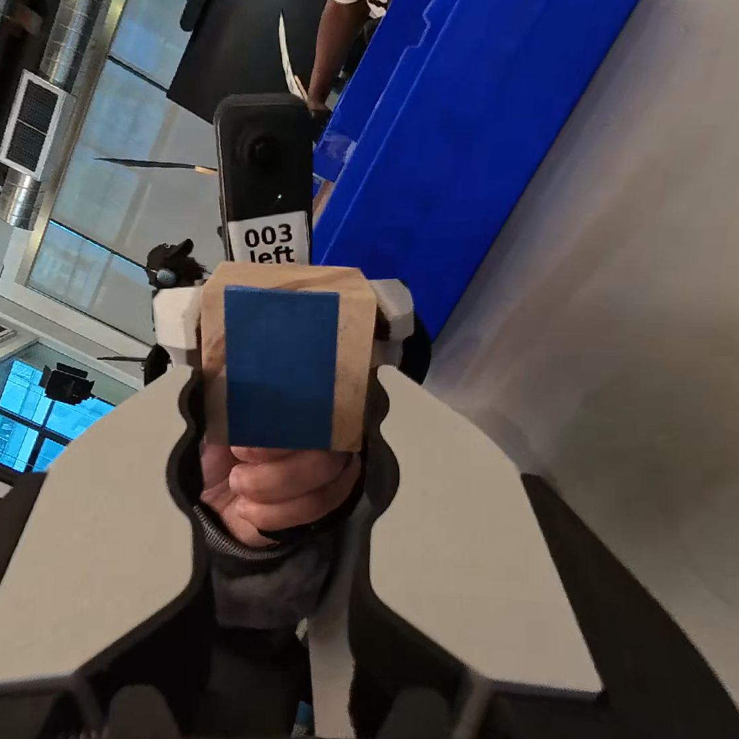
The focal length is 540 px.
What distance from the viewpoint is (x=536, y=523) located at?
8.6cm

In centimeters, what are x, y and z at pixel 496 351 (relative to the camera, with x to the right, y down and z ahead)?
(6.8, -0.8, 32.0)

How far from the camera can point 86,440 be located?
0.091 metres

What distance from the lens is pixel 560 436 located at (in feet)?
0.776

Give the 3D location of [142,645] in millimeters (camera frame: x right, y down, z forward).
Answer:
(-28, 34, 59)

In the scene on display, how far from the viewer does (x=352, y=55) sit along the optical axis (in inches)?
101.05

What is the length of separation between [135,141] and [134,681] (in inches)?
221.17

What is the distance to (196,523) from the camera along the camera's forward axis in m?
0.077

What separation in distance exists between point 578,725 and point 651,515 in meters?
0.137

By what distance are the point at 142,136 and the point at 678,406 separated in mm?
5528

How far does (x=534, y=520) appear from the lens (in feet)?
0.284

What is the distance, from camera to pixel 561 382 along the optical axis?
0.833ft

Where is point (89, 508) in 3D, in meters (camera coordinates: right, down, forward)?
(-0.044, 0.022, 0.077)

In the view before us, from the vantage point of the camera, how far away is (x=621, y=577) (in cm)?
7.9

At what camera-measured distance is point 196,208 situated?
487.1cm
